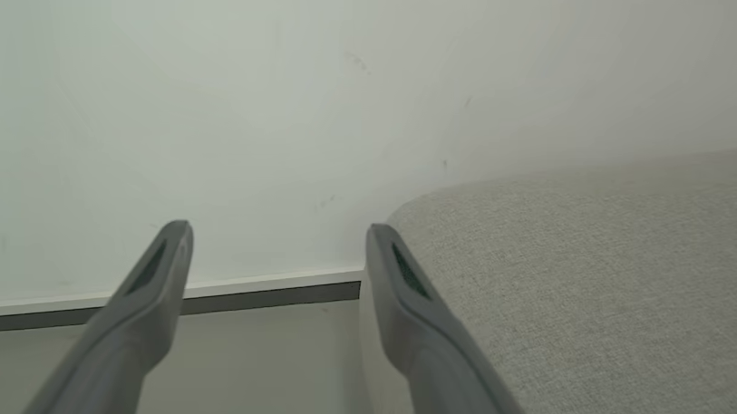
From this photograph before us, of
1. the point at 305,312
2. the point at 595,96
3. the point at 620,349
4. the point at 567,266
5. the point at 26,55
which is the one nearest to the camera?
the point at 620,349

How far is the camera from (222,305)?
0.81 metres

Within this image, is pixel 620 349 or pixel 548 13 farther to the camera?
pixel 548 13

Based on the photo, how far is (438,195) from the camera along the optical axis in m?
0.49

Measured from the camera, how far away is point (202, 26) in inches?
22.58

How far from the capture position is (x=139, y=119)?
2.023ft

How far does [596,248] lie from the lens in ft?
1.17

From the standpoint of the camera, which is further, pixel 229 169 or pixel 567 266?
pixel 229 169

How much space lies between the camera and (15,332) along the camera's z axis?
75.5 cm

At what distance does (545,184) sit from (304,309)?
51.4cm

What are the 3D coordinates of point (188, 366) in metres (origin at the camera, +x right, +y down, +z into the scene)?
(-0.303, 0.271, 0.702)

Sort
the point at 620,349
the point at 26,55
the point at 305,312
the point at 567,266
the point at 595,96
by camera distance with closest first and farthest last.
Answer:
the point at 620,349 < the point at 567,266 < the point at 26,55 < the point at 595,96 < the point at 305,312

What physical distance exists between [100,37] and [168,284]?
0.63 meters

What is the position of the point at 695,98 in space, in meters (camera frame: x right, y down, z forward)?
(0.486, -0.164, 0.745)

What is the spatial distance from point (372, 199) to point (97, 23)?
19.21 inches

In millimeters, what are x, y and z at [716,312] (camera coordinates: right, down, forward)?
(202, 62, 292)

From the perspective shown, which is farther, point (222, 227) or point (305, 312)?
point (305, 312)

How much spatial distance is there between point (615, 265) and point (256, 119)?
49.1 centimetres

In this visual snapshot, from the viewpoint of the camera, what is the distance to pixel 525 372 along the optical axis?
0.931ft

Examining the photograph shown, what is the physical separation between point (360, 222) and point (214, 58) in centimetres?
35.5

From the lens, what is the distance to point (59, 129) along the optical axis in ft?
1.97

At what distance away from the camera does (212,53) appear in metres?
0.59

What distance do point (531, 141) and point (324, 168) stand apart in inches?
12.77
